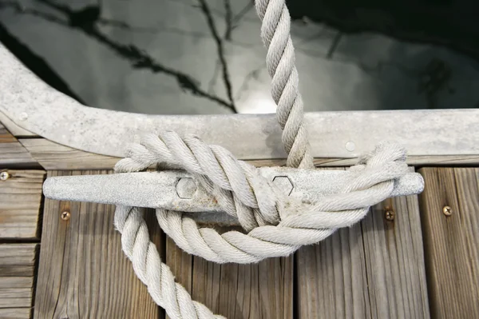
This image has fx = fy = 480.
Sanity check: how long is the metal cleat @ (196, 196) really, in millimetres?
380
